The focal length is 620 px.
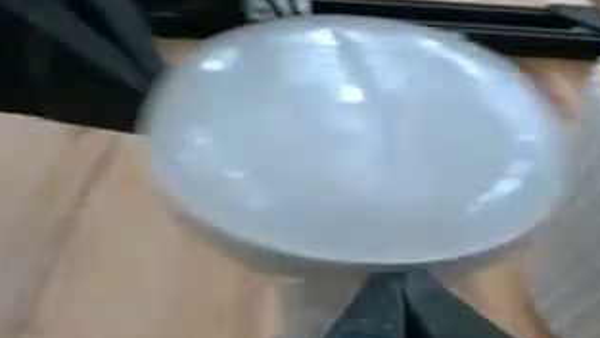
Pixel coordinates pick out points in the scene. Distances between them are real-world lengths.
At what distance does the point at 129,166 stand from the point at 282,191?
290mm

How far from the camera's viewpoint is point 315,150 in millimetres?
136

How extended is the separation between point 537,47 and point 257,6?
255 millimetres

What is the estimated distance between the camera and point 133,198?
0.372 m

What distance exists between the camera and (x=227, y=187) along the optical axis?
129 mm

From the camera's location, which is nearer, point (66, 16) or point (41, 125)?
point (66, 16)

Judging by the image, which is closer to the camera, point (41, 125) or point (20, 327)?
point (20, 327)

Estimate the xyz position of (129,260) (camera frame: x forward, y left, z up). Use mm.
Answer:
(331, 90, -48)

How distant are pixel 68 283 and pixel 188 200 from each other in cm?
21.6

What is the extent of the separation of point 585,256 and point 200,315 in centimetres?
18.1

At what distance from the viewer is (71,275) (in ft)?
1.050

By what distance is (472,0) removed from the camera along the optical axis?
642 millimetres

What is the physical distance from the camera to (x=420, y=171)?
13.1 centimetres

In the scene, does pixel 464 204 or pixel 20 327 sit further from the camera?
pixel 20 327

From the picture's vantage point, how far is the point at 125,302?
0.307m

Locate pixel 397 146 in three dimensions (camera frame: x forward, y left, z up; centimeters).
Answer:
(13.7, -2.2, 0.5)

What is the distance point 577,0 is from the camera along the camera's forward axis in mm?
679

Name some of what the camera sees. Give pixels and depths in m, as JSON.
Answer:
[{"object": "globe", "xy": [355, 137], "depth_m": 0.140}]
